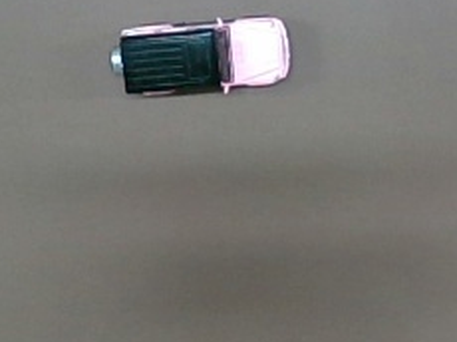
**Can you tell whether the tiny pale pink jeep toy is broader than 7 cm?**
no

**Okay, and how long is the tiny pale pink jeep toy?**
13.1 cm end to end.

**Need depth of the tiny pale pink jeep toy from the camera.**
It's about 56.6 cm away.

